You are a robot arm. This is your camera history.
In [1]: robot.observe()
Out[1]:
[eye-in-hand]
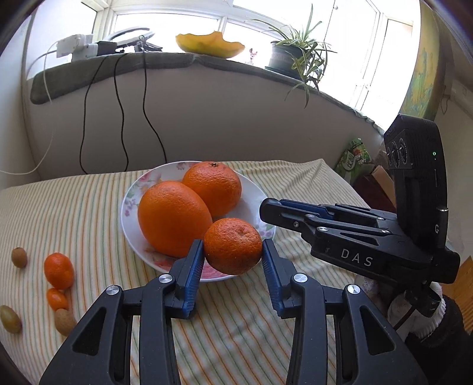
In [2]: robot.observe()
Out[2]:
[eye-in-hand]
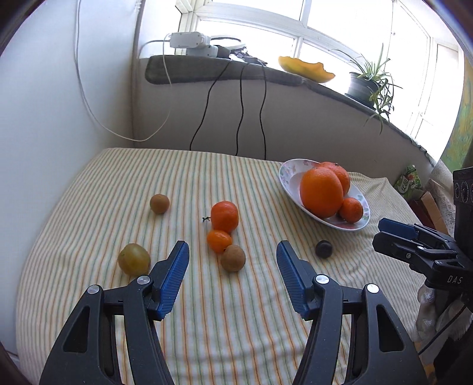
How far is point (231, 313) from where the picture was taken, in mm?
About 141 mm.
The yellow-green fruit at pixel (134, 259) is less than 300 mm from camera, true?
Yes.
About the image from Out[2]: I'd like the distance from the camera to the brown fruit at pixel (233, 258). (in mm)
Looks like 167 mm.
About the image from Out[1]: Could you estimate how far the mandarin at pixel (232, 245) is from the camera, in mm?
Somewhere near 101 mm.
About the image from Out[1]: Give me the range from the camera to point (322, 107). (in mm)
Estimated at 513 mm.
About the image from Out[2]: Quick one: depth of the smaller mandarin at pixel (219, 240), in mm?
Close to 185 mm.
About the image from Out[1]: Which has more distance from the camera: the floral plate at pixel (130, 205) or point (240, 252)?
The floral plate at pixel (130, 205) lies farther out.
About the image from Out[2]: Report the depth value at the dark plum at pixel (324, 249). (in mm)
199 mm or so.
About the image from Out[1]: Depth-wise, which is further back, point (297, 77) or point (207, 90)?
Probably point (297, 77).
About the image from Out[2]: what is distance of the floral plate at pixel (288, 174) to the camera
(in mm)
Around 293 mm.
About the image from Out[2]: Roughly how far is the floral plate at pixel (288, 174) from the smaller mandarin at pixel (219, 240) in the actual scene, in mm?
approx 173 mm
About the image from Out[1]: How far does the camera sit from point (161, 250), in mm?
Around 144 mm.
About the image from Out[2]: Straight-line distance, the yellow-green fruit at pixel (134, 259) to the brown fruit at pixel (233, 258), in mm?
Roughly 93 mm.
